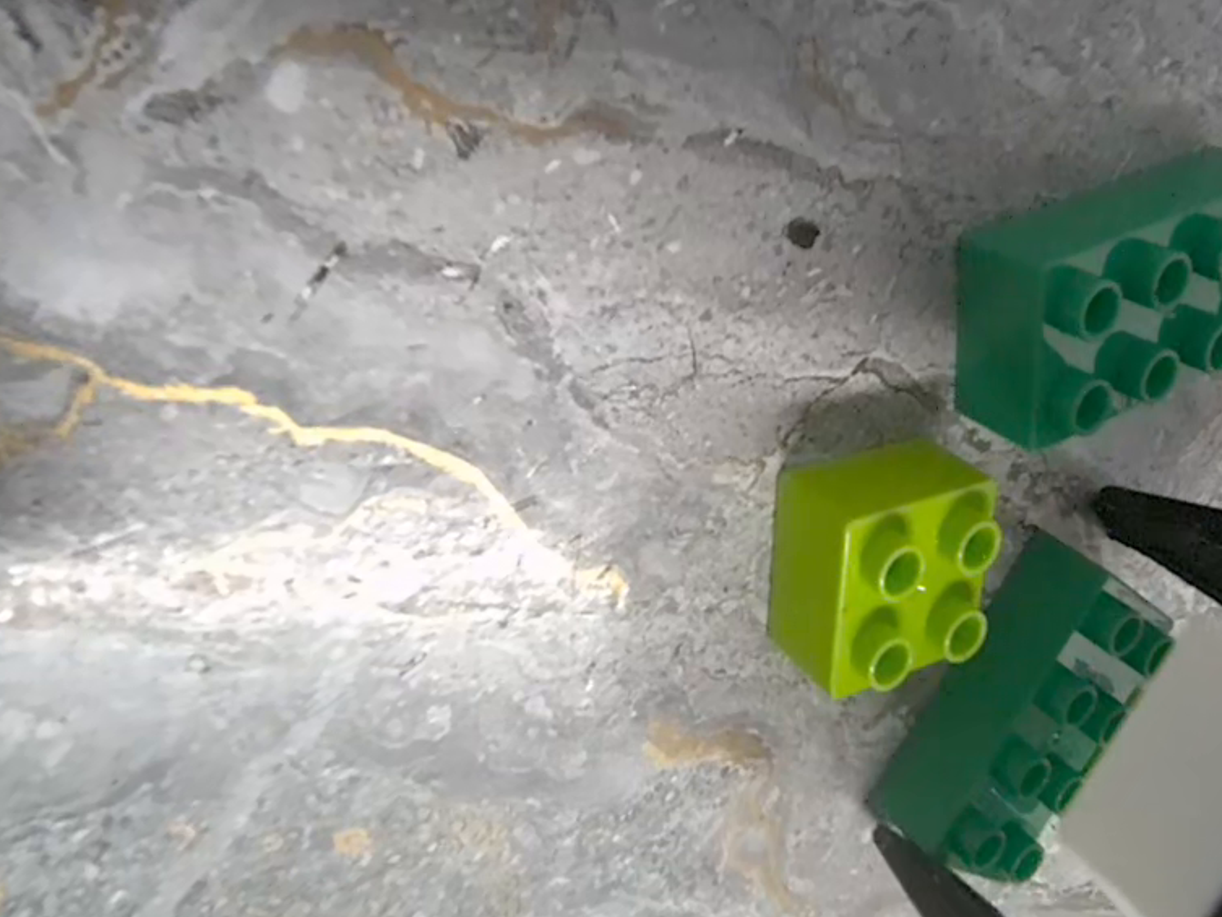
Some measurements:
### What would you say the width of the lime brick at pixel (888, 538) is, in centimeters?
It's about 3.7 centimeters across.

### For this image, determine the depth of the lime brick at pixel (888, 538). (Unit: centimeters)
I'd estimate 16.5 centimeters.

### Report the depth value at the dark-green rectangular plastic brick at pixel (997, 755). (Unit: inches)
I'd estimate 8.2 inches.

